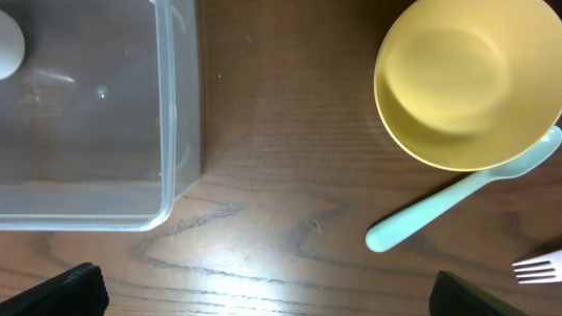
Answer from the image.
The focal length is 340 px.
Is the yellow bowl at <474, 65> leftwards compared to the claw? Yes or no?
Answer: no
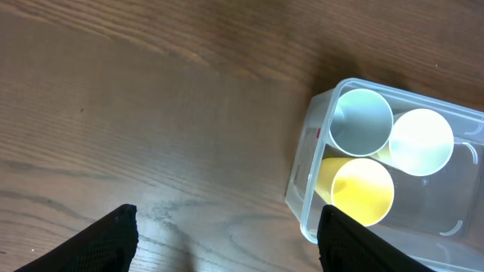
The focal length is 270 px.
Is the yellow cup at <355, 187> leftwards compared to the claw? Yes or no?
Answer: no
